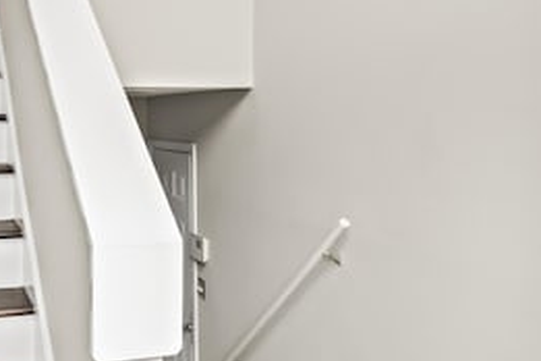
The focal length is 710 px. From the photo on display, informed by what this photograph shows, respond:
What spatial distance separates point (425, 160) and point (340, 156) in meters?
0.48

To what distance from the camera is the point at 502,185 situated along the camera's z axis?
1958 mm

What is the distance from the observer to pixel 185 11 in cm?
321

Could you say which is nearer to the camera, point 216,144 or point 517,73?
point 517,73

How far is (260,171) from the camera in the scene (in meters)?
3.31

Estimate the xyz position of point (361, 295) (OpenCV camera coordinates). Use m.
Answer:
(0.29, 0.38, 2.55)

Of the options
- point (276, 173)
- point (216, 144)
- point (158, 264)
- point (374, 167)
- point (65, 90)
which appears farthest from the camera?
point (216, 144)

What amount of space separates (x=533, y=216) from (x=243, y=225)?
1.82 m

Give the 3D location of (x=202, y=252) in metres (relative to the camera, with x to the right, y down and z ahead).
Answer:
(-0.40, 0.40, 4.08)

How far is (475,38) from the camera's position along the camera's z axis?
2013 mm

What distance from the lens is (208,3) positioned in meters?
3.24

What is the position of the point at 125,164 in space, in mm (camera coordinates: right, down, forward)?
(-276, -29, 1328)

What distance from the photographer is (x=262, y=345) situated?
3.33 metres

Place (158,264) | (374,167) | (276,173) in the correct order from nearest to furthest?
(158,264) < (374,167) < (276,173)

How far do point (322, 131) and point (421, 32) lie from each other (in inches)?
26.2

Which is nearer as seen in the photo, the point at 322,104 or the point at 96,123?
the point at 96,123

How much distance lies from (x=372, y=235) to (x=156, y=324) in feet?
4.50

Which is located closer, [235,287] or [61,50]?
[61,50]

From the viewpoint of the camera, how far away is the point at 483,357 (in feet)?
6.72

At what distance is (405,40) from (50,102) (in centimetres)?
120

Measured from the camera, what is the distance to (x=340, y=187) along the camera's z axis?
2657mm

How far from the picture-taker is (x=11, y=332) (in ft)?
5.85

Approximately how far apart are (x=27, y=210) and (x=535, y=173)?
1317 millimetres
